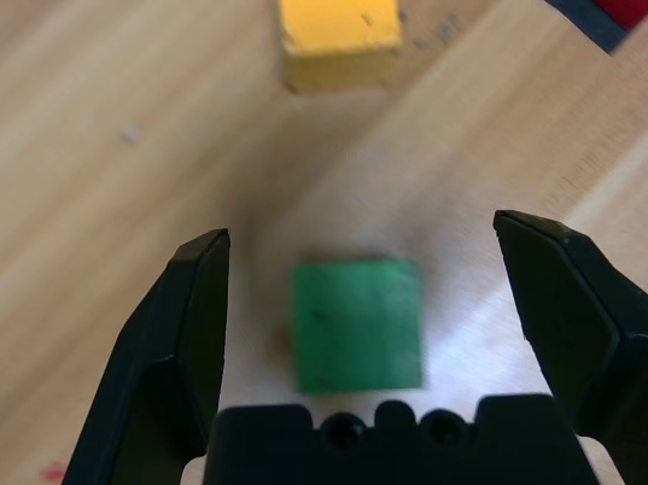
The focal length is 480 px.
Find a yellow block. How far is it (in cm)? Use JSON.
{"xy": [342, 33], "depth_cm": 15.9}
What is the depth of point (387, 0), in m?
0.16
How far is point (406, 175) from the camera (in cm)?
19.0
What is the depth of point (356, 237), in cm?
18.8
